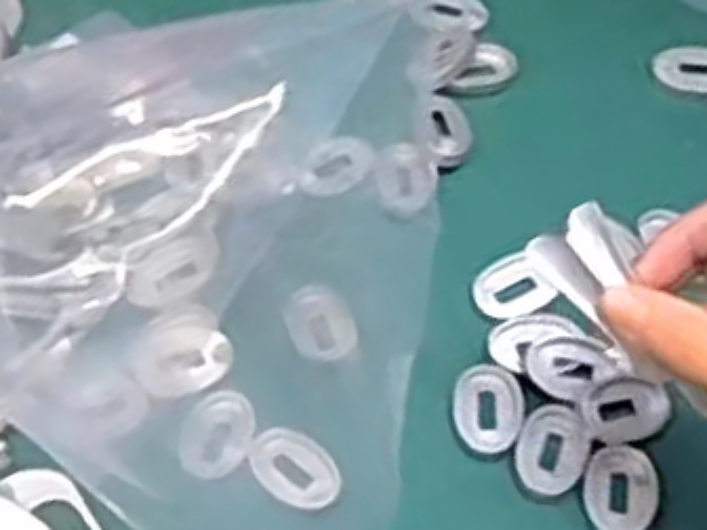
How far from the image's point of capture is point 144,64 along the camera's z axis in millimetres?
572

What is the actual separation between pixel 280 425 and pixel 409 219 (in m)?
0.11

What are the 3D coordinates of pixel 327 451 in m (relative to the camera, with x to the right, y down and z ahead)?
(-0.010, 0.070, 0.505)

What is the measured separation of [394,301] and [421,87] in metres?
0.11

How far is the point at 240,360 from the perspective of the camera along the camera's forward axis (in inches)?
20.70

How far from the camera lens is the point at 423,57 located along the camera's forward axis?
2.019ft

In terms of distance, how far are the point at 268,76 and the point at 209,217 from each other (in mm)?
73

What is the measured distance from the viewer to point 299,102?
23.15 inches

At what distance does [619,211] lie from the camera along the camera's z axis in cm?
57.4

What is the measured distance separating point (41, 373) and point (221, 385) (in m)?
0.07

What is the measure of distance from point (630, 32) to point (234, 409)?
0.891 feet

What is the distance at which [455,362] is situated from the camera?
21.07 inches

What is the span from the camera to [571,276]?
1.276ft

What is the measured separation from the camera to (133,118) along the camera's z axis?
0.57m

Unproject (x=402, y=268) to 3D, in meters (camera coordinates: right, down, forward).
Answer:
(0.020, 0.001, 0.558)

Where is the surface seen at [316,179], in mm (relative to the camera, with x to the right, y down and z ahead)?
(-16, -36, 574)

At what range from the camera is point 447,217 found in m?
0.57
